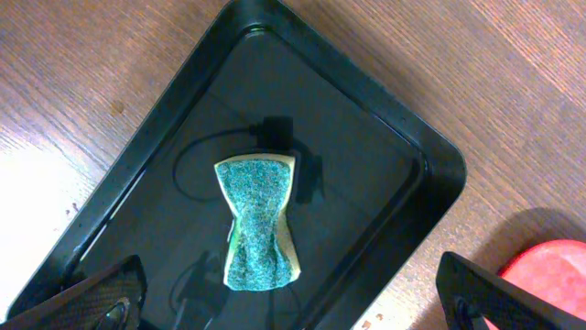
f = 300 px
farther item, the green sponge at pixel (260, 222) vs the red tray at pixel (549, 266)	the red tray
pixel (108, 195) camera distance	20cm
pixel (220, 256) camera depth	23cm
